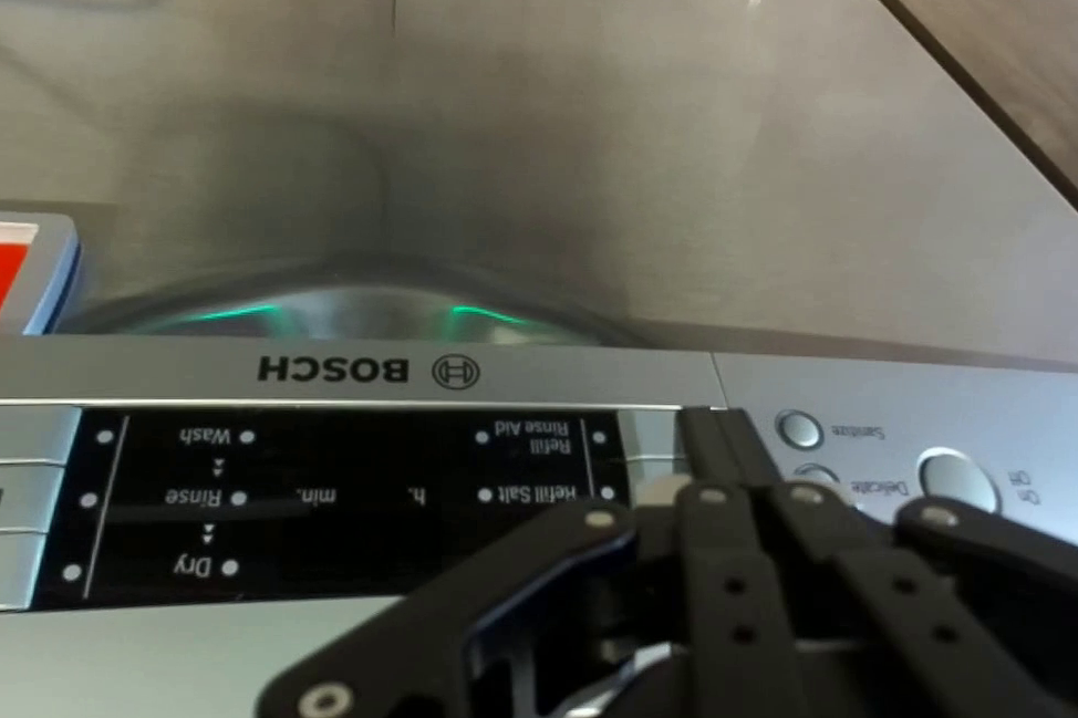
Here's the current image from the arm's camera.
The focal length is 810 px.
Sanity check: how long is the black display at x=287, y=502 really?
(1) 12.0 cm
(2) 5.9 cm
Answer: 1
Depth estimate for the larger round button at x=951, y=475, please.
(1) 5.6 cm
(2) 41.7 cm
(3) 10.9 cm
(4) 21.4 cm
Answer: 4
Estimate the distance that separates the larger round button at x=951, y=475 and the black display at x=287, y=502.
(1) 16.5 cm
(2) 30.6 cm
Answer: 1
